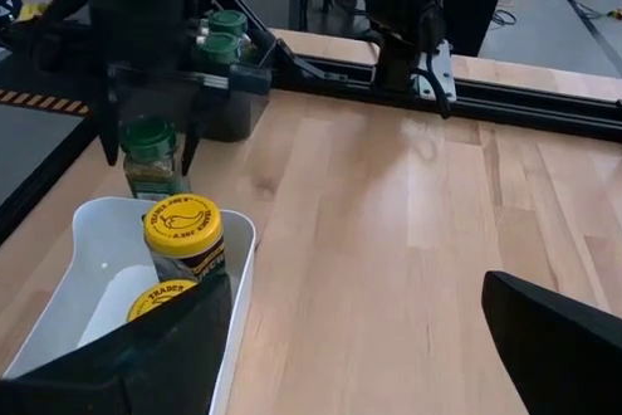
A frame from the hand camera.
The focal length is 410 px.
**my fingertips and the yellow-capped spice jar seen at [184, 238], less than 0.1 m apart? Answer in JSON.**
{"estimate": false}

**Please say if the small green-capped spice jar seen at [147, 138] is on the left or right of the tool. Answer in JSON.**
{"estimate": "left"}

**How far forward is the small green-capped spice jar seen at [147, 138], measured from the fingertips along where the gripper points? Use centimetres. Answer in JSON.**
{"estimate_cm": 23.2}

